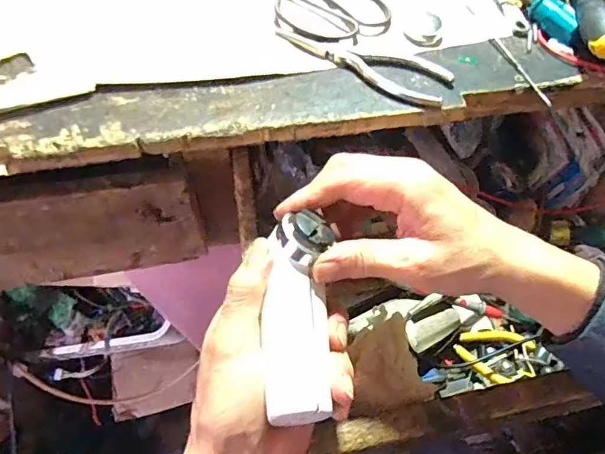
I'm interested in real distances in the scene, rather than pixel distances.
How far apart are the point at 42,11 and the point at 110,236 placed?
0.20 m

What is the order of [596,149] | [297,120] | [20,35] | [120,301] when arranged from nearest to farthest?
1. [297,120]
2. [20,35]
3. [596,149]
4. [120,301]

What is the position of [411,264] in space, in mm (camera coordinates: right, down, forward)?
(63, 22, 267)

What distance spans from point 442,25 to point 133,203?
1.037 ft

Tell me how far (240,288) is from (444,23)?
30.4 cm

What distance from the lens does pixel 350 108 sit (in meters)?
0.35

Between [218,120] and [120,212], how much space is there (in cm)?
14.4

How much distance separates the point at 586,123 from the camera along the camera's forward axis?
464 millimetres

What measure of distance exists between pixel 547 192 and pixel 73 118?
0.47m

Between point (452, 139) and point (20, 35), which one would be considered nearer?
point (20, 35)

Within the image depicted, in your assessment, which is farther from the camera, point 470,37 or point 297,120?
point 470,37

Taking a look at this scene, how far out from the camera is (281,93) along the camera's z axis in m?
0.36

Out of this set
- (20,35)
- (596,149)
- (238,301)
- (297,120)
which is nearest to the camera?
(238,301)

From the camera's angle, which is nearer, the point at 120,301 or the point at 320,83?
the point at 320,83

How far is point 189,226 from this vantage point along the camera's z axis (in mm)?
463

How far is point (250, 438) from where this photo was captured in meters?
0.26

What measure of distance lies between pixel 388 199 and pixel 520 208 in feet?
0.92

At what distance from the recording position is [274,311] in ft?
0.92

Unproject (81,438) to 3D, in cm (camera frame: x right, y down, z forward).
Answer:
(-42.1, 40.5, 97.1)

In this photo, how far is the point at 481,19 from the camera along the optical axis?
411mm

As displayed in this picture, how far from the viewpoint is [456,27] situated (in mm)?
403

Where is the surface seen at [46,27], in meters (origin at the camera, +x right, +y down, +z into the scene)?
(-0.211, -0.167, 0.396)

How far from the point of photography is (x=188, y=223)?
46.0 centimetres
